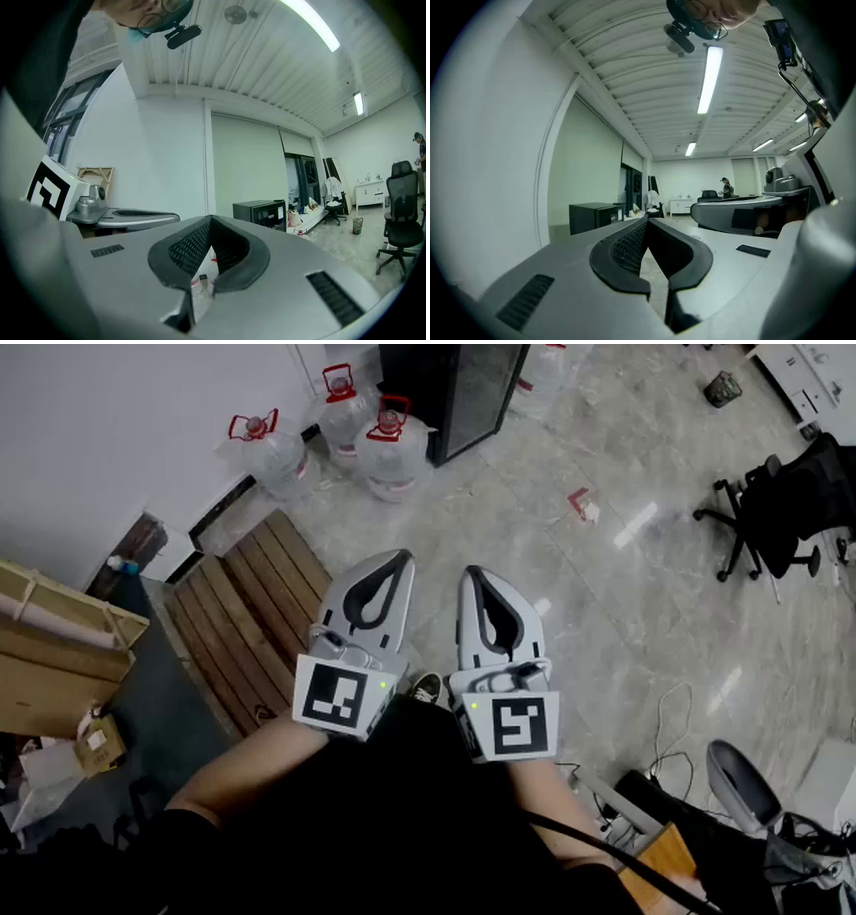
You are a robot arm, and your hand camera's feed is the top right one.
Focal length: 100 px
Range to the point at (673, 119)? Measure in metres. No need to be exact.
2.35m.

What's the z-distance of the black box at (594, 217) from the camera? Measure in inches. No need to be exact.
Somewhere near 27in.

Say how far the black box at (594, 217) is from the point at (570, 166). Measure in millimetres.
roughly 871mm

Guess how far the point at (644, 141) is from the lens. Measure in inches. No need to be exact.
The camera is 140in from the point at (644, 141).

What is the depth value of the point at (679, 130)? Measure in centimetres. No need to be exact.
285cm, roughly.

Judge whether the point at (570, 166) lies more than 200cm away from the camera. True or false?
false

